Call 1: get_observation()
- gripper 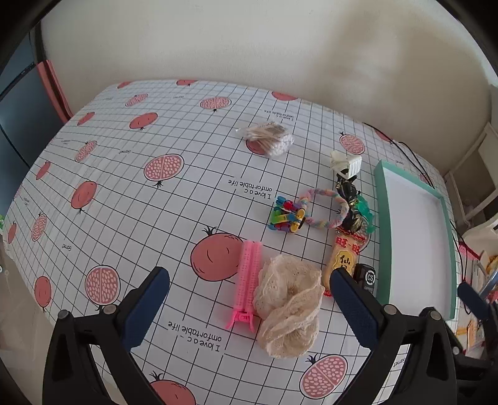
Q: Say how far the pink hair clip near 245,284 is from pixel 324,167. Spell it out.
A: Two hundred forty-two millimetres.
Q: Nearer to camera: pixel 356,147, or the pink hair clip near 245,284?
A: The pink hair clip near 245,284.
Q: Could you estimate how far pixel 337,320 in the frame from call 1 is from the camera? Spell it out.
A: One hundred ninety-nine millimetres.
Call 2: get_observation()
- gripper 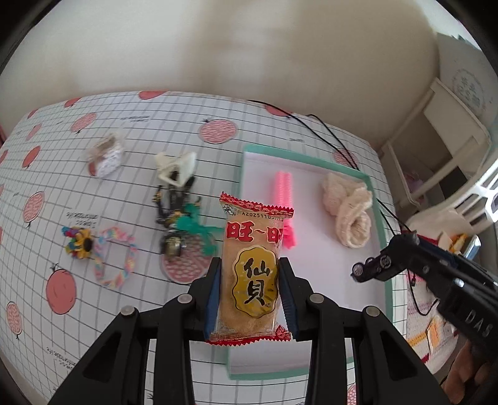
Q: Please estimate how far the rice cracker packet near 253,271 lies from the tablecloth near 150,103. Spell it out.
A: Four hundred two millimetres.
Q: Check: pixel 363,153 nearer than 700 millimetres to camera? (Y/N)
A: Y.
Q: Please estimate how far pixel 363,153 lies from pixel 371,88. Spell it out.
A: One hundred eighty-four millimetres.
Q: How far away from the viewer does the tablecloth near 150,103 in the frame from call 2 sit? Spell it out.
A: Three hundred twenty millimetres.
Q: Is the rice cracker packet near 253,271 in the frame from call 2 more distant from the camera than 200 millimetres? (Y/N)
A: N.
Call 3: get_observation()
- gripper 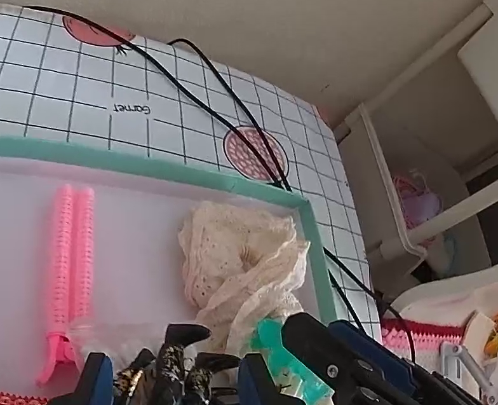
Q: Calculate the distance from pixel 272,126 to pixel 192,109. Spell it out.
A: Eighty-eight millimetres.
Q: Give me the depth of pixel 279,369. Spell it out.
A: One hundred ninety-five millimetres.
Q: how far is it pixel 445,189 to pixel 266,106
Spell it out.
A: Four hundred eight millimetres.
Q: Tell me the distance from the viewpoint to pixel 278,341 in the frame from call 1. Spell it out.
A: One hundred sixty-five millimetres.
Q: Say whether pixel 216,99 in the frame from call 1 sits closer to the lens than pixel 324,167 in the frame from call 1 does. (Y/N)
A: N.
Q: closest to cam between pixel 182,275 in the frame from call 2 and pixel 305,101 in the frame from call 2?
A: Pixel 182,275 in the frame from call 2.
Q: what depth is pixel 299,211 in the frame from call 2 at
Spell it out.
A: Two hundred fifty-nine millimetres.
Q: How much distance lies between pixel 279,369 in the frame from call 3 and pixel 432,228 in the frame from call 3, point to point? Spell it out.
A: Two hundred seventy-four millimetres.
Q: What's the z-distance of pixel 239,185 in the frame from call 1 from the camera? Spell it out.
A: Two hundred eighty-seven millimetres.
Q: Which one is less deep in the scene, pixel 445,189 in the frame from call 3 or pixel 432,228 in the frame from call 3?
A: Pixel 432,228 in the frame from call 3.
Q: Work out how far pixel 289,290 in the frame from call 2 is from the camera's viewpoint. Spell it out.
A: Eighty-nine millimetres.
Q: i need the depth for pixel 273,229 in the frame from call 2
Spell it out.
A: One hundred twenty-one millimetres.
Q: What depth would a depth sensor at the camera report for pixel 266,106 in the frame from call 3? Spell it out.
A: Three hundred eighty-five millimetres.
